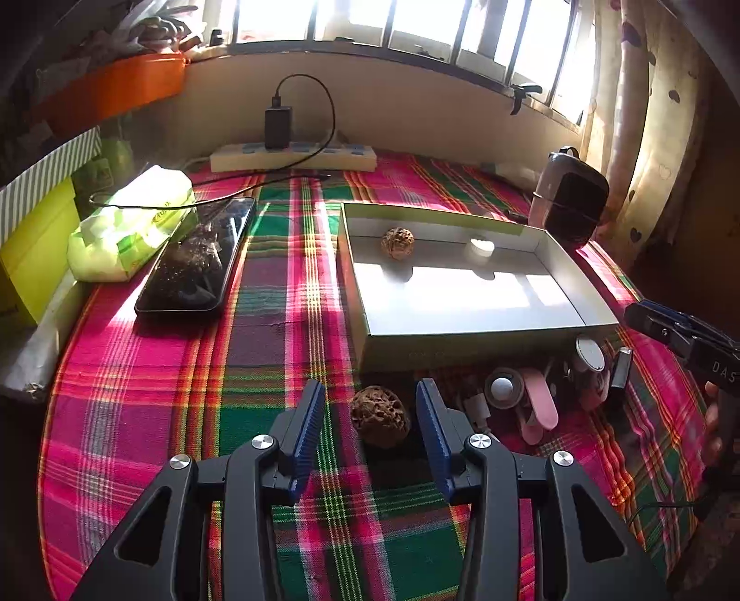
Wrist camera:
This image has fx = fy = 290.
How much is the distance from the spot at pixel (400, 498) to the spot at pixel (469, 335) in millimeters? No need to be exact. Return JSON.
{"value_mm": 94}
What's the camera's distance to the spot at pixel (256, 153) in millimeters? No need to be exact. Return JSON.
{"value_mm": 346}
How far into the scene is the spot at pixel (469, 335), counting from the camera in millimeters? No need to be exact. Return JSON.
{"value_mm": 152}
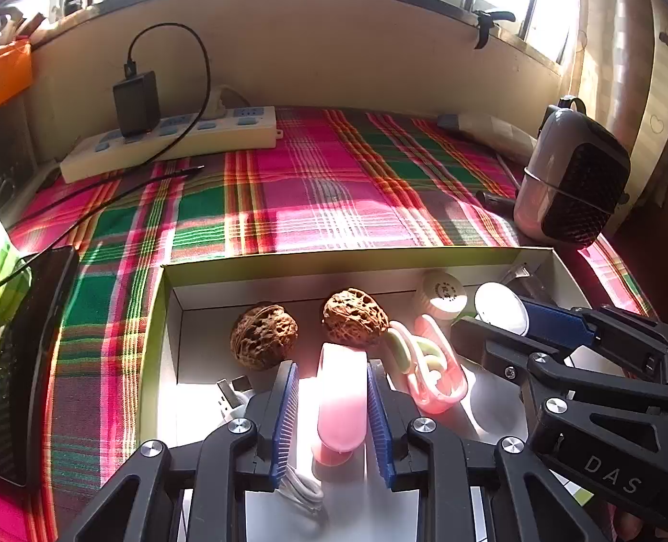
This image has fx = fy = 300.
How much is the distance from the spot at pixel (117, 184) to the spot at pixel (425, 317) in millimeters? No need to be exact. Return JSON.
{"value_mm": 286}
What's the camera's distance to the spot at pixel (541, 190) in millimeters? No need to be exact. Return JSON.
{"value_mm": 197}
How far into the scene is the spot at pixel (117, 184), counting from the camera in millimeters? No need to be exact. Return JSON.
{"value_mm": 219}
